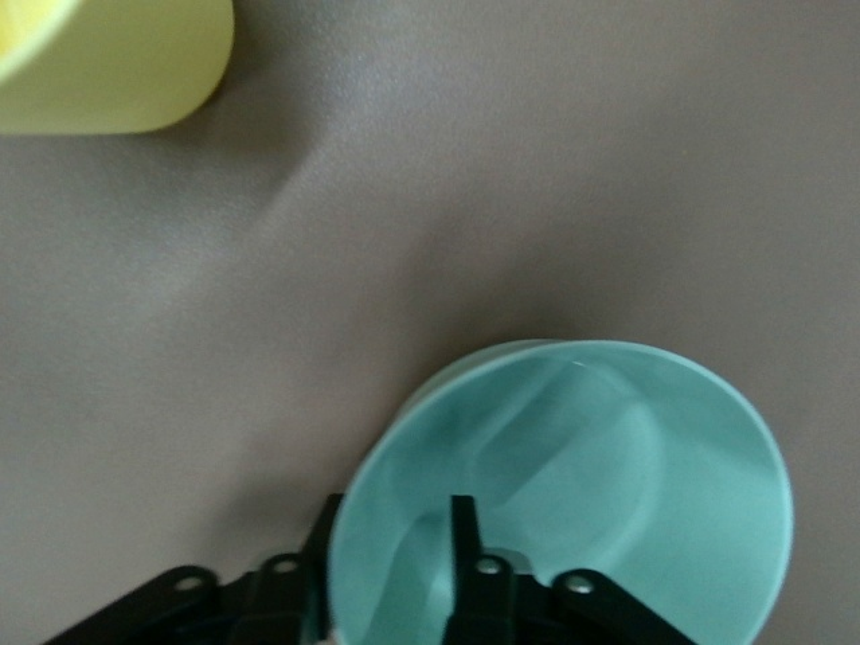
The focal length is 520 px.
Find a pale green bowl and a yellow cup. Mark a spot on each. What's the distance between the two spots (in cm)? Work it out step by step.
Pale green bowl: pixel (610, 457), depth ≈ 16.2 cm
Yellow cup: pixel (88, 66), depth ≈ 8.1 cm
Offset across the image ≈ 13.6 cm
Depth offset = 16.2 - 8.1 = 8.1 cm
Distance = sqrt(offset across the image^2 + depth offset^2) = sqrt(13.6^2 + 8.1^2) = 15.8 cm
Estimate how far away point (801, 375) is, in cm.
16.8
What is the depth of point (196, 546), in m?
0.160
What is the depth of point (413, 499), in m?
0.161
